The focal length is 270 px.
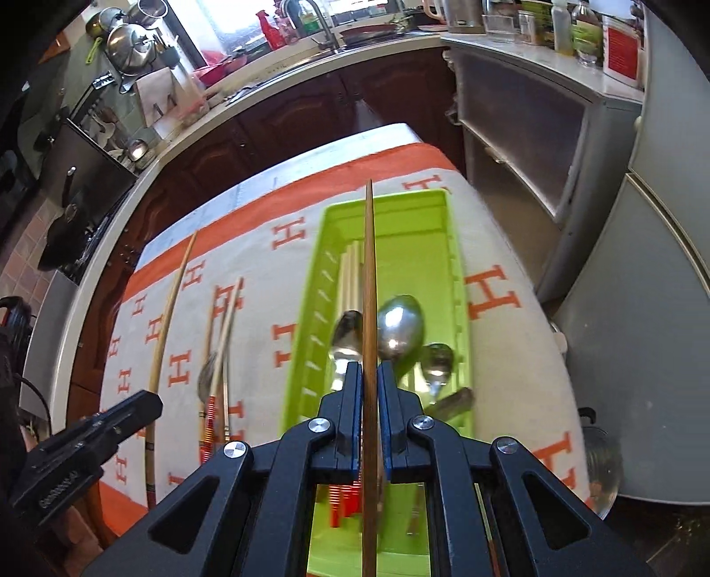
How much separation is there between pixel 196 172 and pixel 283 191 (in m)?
0.73

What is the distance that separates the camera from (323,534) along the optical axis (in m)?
0.15

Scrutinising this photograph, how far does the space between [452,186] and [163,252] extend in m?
0.54

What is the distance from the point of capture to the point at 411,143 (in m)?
0.36

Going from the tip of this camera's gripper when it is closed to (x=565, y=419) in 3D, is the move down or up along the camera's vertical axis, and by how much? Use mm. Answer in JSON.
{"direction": "down", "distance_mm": 46}

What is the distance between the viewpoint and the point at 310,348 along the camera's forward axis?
19.7cm

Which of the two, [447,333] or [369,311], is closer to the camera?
[369,311]

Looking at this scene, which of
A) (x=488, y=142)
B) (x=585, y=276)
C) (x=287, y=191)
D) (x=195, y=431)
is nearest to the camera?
(x=195, y=431)

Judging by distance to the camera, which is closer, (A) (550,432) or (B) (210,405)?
(A) (550,432)

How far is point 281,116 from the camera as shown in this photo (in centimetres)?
70.8

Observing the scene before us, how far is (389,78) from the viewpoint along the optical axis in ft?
2.13

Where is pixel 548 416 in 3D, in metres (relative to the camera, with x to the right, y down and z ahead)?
(0.129, 0.079, 0.150)

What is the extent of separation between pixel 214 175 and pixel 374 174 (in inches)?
32.34

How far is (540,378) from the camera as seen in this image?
166 millimetres

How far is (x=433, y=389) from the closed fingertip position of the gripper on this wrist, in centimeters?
7.4

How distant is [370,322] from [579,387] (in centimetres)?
75.4

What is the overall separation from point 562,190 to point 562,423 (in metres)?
0.49

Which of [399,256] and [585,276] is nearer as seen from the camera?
[399,256]

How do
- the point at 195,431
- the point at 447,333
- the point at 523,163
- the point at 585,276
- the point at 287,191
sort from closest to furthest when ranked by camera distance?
1. the point at 447,333
2. the point at 195,431
3. the point at 287,191
4. the point at 585,276
5. the point at 523,163

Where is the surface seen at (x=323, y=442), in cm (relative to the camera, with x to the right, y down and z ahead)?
(-1.3, 4.0, 7.2)

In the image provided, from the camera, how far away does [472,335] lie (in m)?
0.20

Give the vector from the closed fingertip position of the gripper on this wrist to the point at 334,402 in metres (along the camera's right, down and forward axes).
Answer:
(-0.012, -0.003, -0.038)

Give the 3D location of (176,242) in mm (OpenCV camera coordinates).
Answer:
(-379, -126, 438)

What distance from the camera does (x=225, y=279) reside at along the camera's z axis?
1.039 feet

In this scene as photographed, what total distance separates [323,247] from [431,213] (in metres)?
0.10

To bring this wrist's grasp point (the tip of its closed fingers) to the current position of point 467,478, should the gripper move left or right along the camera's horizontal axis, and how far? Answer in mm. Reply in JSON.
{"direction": "right", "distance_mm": 24}

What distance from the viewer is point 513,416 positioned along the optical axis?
0.16 meters
